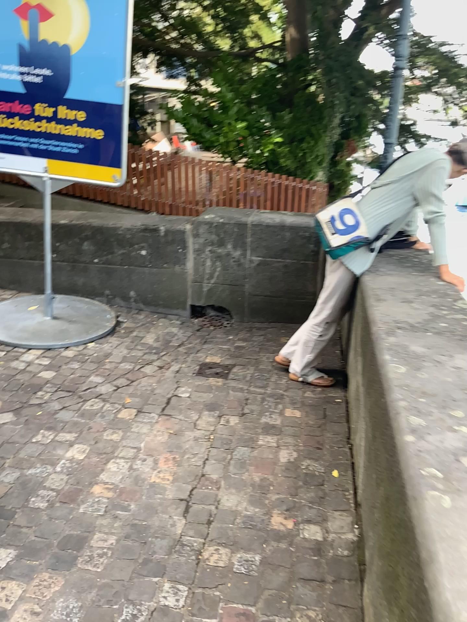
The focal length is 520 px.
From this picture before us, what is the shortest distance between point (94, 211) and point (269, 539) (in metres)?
3.05

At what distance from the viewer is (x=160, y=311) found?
4211 millimetres

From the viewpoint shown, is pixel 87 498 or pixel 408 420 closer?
pixel 408 420

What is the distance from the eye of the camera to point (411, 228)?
8.63 feet

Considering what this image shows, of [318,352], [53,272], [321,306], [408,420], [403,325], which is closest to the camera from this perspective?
[408,420]

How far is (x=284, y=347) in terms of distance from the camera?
3.25m

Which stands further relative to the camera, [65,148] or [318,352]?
[65,148]

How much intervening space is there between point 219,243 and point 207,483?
217cm

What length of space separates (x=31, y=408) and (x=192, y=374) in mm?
937

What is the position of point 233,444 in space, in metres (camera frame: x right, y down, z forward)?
(0.00, 0.67, 2.47)

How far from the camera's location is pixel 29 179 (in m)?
3.49

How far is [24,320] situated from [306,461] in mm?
2368

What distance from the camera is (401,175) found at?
103 inches

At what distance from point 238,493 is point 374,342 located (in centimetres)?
87

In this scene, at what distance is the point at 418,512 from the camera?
1.04m

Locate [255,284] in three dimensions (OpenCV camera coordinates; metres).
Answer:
(0.18, -0.15, 4.03)

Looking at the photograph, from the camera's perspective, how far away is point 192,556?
1.82m

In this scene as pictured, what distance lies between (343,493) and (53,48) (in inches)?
119

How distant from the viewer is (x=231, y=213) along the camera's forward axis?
398 cm

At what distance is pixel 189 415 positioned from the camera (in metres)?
2.71

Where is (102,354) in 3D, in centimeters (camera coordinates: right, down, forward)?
(-85, 33, 338)

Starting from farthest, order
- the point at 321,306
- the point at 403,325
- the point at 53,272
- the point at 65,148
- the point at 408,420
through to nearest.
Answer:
the point at 53,272 > the point at 65,148 > the point at 321,306 > the point at 403,325 > the point at 408,420

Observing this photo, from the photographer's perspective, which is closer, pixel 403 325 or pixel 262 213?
pixel 403 325
